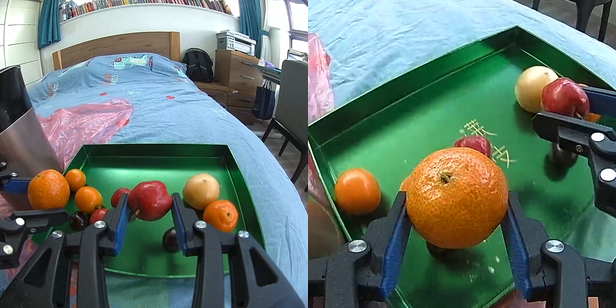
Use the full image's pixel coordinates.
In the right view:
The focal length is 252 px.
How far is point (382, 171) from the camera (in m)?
0.223
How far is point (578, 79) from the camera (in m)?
0.280
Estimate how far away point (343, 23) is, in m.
0.414
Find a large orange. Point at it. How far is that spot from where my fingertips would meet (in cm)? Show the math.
Where the fingertips would meet: pixel (453, 199), depth ~ 13.1 cm
Large orange: pixel (456, 197), depth ~ 9.2 cm
Forward = object depth - fingertip depth = 9.2 - 13.1 = -3.9 cm
Right of the fingertips ~ 0.1 cm
Down from the fingertips ~ -1.1 cm
Distance = sqrt(forward**2 + right**2 + down**2) = sqrt((-3.9)**2 + 0.1**2 + (-1.1)**2) = 4.1 cm
